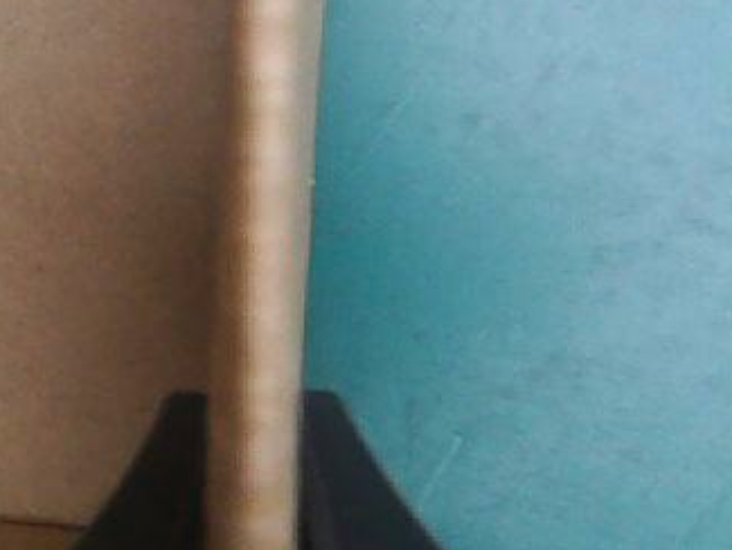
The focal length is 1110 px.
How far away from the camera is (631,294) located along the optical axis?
18.7 cm

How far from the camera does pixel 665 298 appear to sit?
0.617 ft

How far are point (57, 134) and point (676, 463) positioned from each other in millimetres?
115

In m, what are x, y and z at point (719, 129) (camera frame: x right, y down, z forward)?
(0.055, -0.023, 0.182)

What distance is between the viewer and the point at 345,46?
6.89 inches

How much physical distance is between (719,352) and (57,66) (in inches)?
4.57

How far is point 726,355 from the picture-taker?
19.1cm

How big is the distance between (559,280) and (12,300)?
89 mm

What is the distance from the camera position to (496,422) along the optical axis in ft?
0.63

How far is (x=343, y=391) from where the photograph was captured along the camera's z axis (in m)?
0.19

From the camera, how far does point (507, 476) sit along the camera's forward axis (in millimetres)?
194

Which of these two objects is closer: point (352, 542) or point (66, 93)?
point (352, 542)

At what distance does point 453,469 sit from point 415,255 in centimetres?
3.7

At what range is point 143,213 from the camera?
174mm

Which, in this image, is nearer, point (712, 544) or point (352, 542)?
point (352, 542)

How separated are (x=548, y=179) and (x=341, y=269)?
3.6cm

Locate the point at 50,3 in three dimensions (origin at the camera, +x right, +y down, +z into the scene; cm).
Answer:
(-4.9, -4.2, 16.6)

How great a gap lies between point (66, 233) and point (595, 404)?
0.09 meters

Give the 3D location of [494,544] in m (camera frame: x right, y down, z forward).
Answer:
(0.021, 0.045, 0.197)

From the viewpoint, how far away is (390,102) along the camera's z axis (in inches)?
6.99
